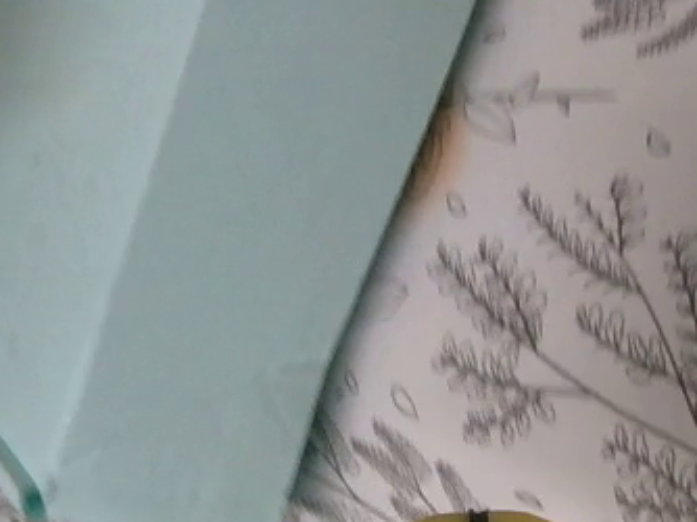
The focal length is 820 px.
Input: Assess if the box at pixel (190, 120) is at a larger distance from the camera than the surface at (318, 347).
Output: Nope.
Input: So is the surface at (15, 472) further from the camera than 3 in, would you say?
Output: Yep.
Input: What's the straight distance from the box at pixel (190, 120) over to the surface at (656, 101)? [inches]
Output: Approx. 2.8 in.
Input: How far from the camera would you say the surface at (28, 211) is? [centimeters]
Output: Approx. 15.5 cm.
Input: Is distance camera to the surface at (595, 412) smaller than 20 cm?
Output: Yep.
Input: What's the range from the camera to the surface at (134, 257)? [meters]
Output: Approx. 0.135 m.
